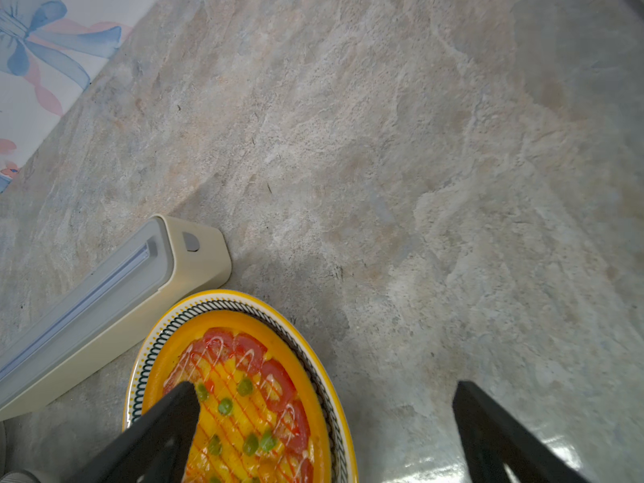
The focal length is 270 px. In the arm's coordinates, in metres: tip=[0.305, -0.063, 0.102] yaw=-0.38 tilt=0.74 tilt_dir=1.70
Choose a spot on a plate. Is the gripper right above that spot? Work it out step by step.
Plate: at (209, 300)
Where the gripper would land: (390, 345)
Offset right in the picture ≈ -0.131 m
Offset up in the picture ≈ 0.026 m
Picture right, in the arm's axes = (cos(yaw), sin(yaw)) = (cos(-0.38), sin(-0.38)) = (0.929, -0.371)
Picture up, in the arm's axes = (-sin(yaw), cos(yaw)) = (0.371, 0.929)
Move = offset right × picture right + offset up × picture up = -0.131 × (0.929, -0.371) + 0.026 × (0.371, 0.929) = (-0.112, 0.073) m
New position = tip + move = (0.305, -0.063) + (-0.112, 0.073) = (0.193, 0.010) m
Distance to move = √((-0.112)² + 0.073²) = 0.134 m
Lined up (within 0.02 m)? 0.134 ≥ 0.02, so no
